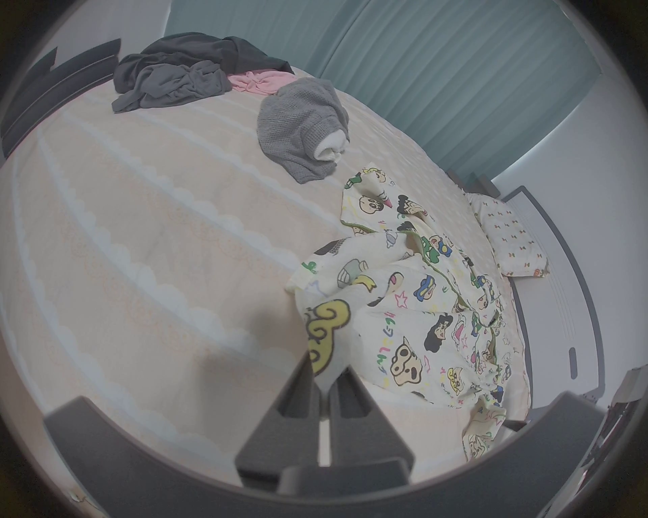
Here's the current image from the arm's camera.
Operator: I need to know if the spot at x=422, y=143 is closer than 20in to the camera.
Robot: no
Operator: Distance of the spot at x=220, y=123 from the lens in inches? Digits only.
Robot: 7.6
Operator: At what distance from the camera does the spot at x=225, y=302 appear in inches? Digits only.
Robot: 4.3
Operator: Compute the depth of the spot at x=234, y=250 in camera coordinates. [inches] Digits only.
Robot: 5.1
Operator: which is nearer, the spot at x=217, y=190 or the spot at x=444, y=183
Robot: spot at x=217, y=190
